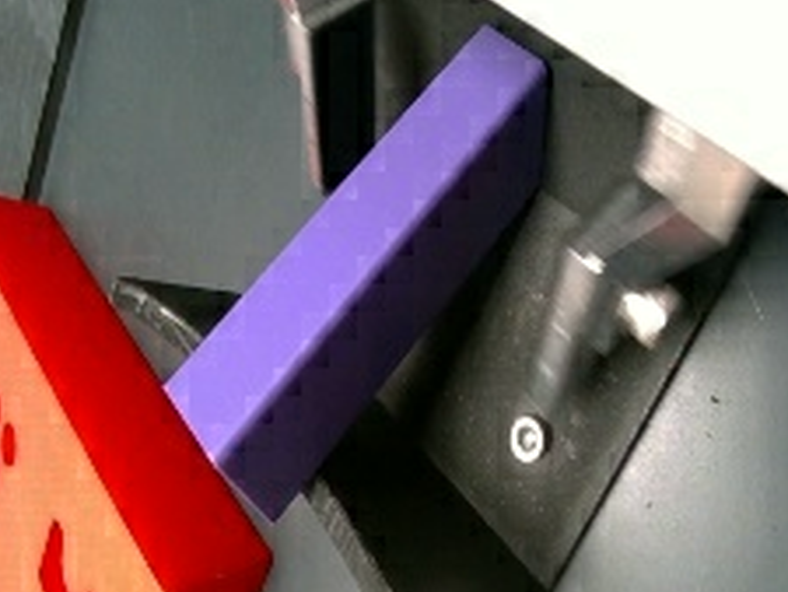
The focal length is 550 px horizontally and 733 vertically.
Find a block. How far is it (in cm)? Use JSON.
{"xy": [316, 338], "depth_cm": 11.2}
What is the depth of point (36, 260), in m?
0.276
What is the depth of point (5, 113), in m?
0.306
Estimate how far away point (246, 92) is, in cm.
23.0
